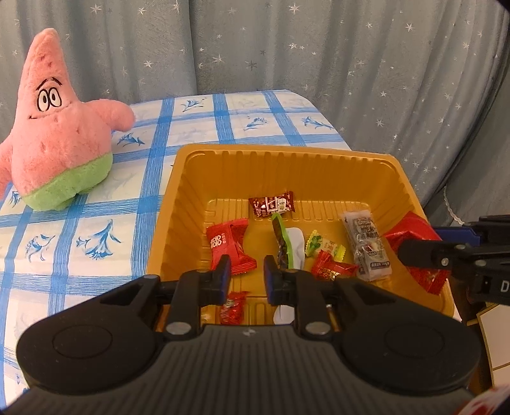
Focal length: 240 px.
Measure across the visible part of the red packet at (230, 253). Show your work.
Actual span: about 5.6 cm
Endpoints: (224, 222), (235, 275)
Span in the image = sqrt((235 - 224)^2 + (275 - 222)^2) = 54 px
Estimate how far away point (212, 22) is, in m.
0.449
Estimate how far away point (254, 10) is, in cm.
43.5
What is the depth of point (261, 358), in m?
0.049
